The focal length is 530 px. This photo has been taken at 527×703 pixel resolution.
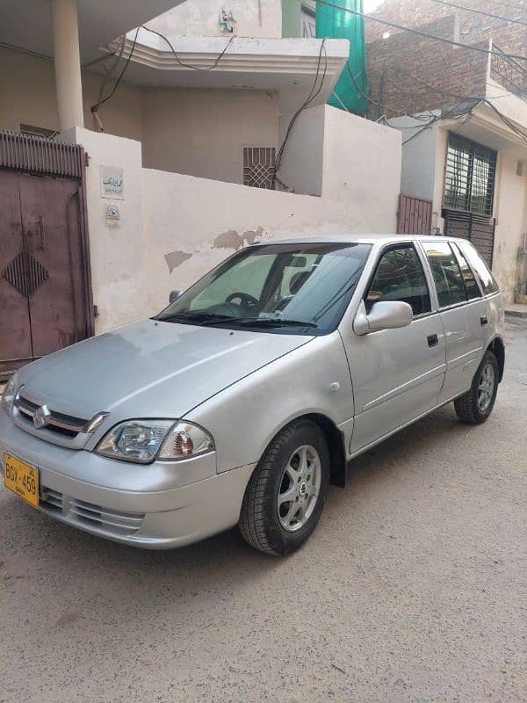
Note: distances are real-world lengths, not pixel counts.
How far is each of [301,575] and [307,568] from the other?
0.06m

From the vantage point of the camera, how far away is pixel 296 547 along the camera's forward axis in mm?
2678

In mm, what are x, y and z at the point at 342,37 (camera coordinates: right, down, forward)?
(1677, -6698, 11320)

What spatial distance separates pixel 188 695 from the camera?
1.88 meters

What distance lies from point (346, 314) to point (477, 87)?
11.6 metres

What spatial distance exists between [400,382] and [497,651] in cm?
159

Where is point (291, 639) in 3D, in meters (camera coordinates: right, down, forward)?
(0.11, 1.16, 2.14)

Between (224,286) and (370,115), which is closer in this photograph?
(224,286)

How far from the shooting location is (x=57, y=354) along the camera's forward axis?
10.2ft

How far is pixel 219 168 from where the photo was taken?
1011cm

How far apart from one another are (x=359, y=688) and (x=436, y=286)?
2745mm

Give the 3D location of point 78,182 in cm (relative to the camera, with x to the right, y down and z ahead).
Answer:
(-204, -186, 585)

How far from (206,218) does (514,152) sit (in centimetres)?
1177

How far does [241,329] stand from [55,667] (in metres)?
1.80

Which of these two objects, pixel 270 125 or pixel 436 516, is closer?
pixel 436 516

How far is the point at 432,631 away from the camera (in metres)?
2.18

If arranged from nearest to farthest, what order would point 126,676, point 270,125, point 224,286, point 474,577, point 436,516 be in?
point 126,676 → point 474,577 → point 436,516 → point 224,286 → point 270,125

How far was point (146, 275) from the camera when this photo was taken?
6758 mm

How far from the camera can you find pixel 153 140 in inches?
394

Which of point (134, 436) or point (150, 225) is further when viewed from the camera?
point (150, 225)

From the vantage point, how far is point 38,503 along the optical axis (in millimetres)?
2395

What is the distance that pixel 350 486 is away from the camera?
11.5ft

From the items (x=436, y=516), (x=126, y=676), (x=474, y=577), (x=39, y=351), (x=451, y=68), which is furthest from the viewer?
(x=451, y=68)
